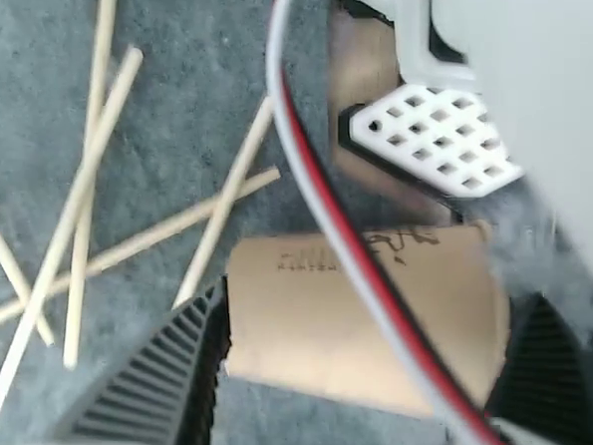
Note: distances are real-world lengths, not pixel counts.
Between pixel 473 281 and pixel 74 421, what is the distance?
0.092 m

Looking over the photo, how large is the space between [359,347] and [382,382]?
1.1cm

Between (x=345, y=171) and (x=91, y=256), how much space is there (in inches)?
4.17

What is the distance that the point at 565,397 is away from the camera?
0.084 metres

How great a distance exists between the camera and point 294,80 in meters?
0.152

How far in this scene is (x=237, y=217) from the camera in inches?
6.74

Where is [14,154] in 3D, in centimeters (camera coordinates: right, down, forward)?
(-10.4, -2.5, 16.5)

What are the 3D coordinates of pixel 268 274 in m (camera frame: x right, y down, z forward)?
(-0.008, 0.015, 0.126)

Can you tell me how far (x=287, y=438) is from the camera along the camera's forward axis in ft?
0.666

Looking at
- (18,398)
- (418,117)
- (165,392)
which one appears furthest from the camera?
(18,398)

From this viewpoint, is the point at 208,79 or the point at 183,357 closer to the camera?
the point at 183,357

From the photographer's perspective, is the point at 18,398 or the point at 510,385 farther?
the point at 18,398

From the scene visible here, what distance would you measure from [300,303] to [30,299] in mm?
129

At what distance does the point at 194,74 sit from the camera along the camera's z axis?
153 mm

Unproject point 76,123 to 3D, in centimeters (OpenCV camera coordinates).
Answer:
(-7.9, -3.5, 16.0)

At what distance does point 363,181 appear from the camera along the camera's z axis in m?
0.164

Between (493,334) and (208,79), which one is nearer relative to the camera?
(493,334)

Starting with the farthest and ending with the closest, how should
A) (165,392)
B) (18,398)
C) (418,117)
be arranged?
(18,398) → (418,117) → (165,392)

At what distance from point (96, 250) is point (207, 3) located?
102 mm

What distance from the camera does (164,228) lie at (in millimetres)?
174

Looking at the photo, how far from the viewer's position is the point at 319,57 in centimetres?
14.9

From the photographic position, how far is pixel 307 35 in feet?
0.480
